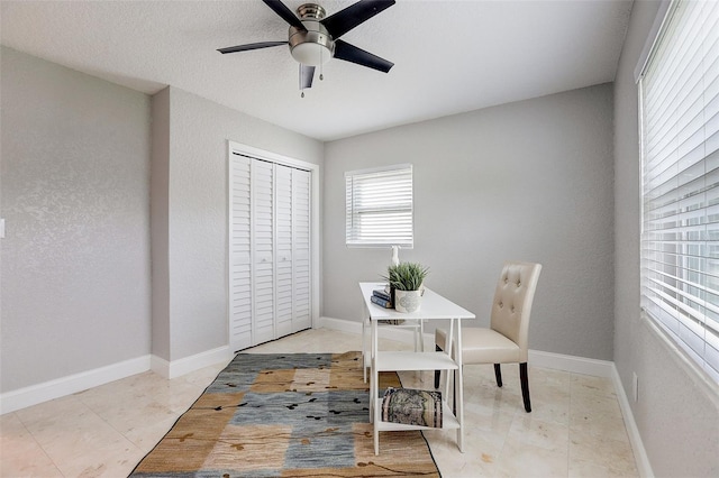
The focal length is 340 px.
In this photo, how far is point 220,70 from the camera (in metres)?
2.53

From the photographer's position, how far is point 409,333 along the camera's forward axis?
3.66 meters

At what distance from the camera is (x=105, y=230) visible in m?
2.67

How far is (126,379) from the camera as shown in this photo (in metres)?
2.73

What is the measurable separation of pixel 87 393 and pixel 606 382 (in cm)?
394

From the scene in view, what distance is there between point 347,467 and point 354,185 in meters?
3.04

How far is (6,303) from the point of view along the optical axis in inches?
87.4

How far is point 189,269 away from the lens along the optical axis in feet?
9.59

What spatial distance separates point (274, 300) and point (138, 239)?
4.78 ft

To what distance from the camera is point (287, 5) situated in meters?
1.82

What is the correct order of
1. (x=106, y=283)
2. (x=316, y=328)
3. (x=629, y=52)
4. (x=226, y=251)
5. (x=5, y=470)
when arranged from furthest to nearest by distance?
1. (x=316, y=328)
2. (x=226, y=251)
3. (x=106, y=283)
4. (x=629, y=52)
5. (x=5, y=470)

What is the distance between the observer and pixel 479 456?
1.74m

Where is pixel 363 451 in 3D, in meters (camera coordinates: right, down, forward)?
(0.02, 1.12, 1.76)

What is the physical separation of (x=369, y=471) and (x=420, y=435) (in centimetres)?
42

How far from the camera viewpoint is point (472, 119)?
328 centimetres

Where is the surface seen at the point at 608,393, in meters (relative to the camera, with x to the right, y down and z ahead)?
(1.80, 1.11, 2.42)

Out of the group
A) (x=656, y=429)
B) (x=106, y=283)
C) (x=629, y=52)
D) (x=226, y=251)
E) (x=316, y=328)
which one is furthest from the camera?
(x=316, y=328)

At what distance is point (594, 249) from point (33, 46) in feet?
14.2

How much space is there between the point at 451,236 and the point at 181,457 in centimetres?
275

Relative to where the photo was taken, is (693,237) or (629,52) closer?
(693,237)

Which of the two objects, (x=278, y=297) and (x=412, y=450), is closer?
(x=412, y=450)

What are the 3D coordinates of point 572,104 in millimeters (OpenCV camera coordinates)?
(1787, -1127, 2816)

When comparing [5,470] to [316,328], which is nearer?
[5,470]
